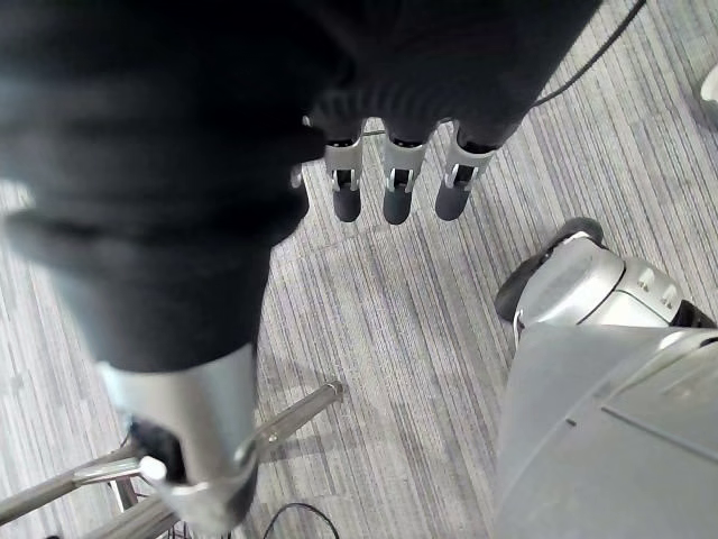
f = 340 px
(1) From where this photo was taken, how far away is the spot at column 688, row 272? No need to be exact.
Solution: 50 cm
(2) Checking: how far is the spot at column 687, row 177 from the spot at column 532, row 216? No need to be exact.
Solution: 22 cm
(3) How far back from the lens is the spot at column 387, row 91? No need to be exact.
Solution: 7 cm
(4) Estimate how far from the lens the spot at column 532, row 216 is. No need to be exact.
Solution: 56 cm
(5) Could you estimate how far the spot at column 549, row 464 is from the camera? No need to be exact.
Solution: 14 cm
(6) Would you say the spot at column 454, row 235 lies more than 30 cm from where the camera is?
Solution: yes
